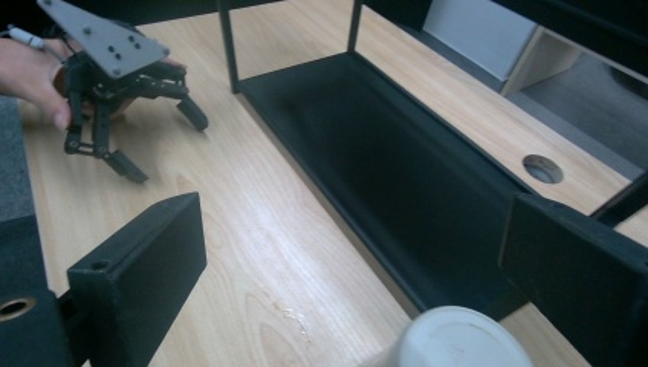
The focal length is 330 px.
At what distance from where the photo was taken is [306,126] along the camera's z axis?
398 mm

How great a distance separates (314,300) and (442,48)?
175.0 cm

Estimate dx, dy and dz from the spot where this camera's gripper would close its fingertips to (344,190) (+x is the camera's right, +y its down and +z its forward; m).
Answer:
(0.013, 0.001, 0.227)

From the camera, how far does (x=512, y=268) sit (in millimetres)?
89

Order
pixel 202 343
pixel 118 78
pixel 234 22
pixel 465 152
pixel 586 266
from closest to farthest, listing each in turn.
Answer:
pixel 586 266 → pixel 202 343 → pixel 118 78 → pixel 465 152 → pixel 234 22

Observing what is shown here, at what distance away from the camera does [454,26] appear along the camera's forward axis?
1.633 meters

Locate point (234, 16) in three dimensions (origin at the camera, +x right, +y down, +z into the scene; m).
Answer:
(-0.160, -0.301, 0.595)

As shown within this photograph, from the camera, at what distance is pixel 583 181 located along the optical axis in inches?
15.08

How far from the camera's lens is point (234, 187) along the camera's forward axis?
13.24 inches

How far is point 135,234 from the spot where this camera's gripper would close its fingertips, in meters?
0.065

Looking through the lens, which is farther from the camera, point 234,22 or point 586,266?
point 234,22

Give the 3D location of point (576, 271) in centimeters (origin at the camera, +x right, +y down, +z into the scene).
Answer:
(5.4, 1.9, 7.0)

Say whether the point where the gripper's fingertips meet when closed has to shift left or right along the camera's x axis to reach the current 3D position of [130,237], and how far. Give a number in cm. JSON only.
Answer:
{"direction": "left", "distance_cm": 4.8}

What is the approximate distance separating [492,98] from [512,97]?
4.370 ft

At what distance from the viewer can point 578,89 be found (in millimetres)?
1684

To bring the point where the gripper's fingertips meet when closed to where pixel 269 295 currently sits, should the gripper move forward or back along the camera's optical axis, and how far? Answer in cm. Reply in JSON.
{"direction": "forward", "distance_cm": 15.5}

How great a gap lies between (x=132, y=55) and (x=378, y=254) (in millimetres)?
265

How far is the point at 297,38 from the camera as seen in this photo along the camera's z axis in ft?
1.826

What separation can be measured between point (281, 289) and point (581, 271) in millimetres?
232

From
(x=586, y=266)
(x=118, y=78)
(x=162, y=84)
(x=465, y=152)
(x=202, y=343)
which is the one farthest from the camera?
(x=465, y=152)

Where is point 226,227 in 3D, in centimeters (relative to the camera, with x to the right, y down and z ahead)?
(-8.9, 4.0, 30.6)

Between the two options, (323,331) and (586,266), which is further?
(323,331)

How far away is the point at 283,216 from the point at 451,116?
10.77 inches

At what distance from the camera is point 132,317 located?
6.2 cm

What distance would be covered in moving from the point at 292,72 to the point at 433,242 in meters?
0.306

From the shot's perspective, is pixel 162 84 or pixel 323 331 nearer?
pixel 323 331

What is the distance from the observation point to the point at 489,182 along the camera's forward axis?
0.361m
